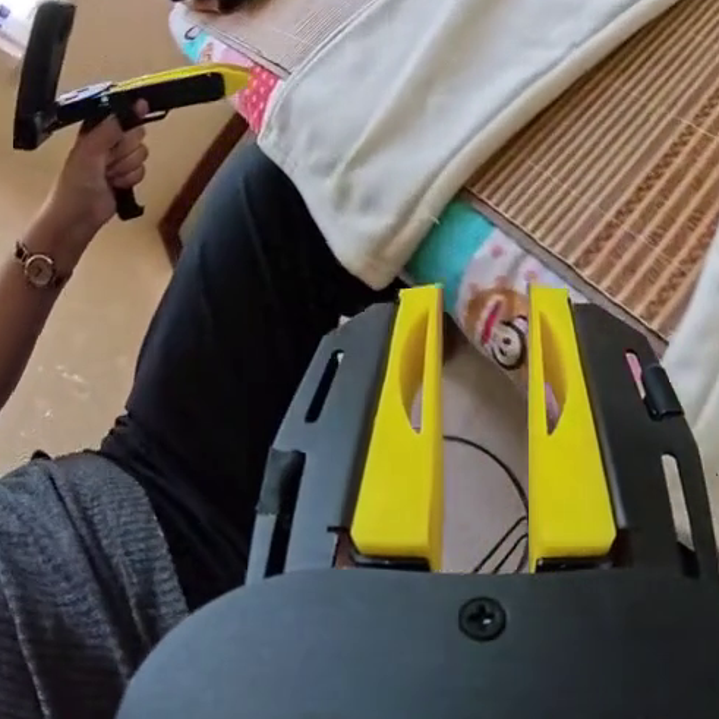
Of the point at x=690, y=213 and the point at x=467, y=230, which one is farther from the camera?
[1] the point at x=467, y=230 [2] the point at x=690, y=213
Answer: [1] the point at x=467, y=230
What's the range from the camera to the point at x=565, y=208?
[1] 89.5cm [2] 22.5cm [3] 178.3cm [4] 44.9cm
Answer: [2] 22.5cm
Could you estimate how far the point at x=325, y=18 is from the camera?
[1] 69.0cm [2] 40.6cm
Answer: [2] 40.6cm
Find the distance between the point at x=158, y=486 and the camera.
[1] 10.5cm [2] 36.5cm [3] 5.6cm [4] 19.6cm
Answer: [2] 36.5cm
Need depth of the point at x=438, y=252 from the camera.
[1] 97.1cm [2] 28.4cm [3] 52.5cm
Answer: [2] 28.4cm
At what distance from the camera does the point at x=399, y=122 appear?
[1] 30.8cm [2] 15.6cm
Answer: [1] 30.8cm
